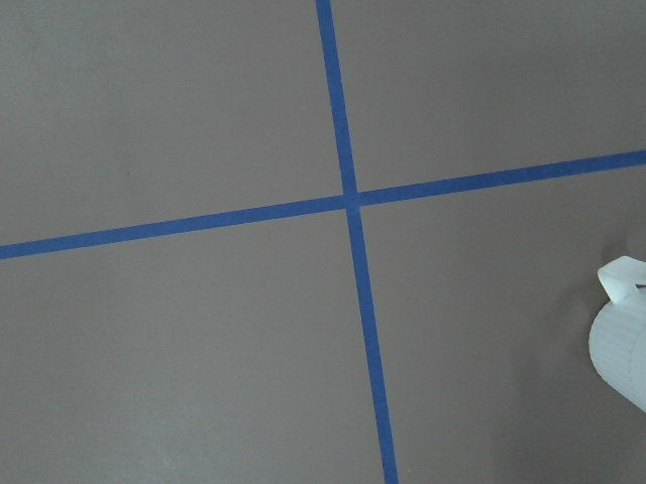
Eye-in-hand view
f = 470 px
Say the depth of the surface at <19, 219>. Don't use digits.
Answer: Three hundred forty-eight millimetres
For this image, determine the depth of the surface at <134, 232>. Don't use digits.
Answer: Three hundred forty-three millimetres
What's the camera's distance to the surface at <20, 433>? Don't use digits.
Answer: Three hundred sixty-two millimetres
Camera distance of the surface at <361, 401>? Don't use digits.
Answer: Three hundred forty-two millimetres
